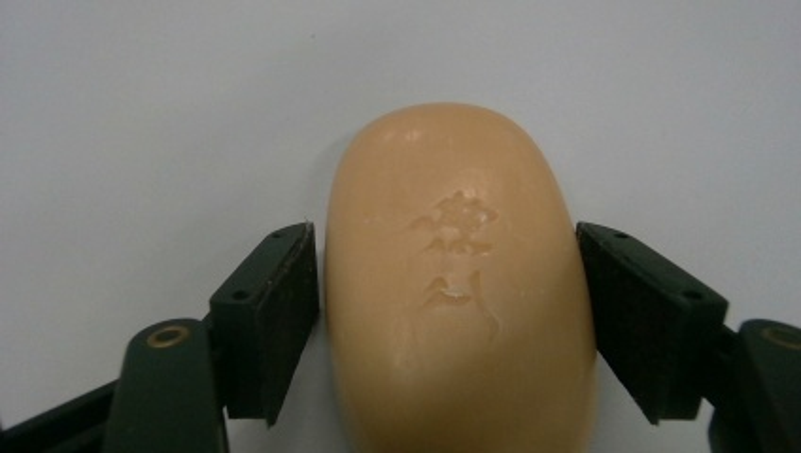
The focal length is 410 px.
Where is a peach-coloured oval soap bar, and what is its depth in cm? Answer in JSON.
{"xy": [460, 318], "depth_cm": 7.3}
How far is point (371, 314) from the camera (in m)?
0.07
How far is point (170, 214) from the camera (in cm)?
11.5
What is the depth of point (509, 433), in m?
0.07
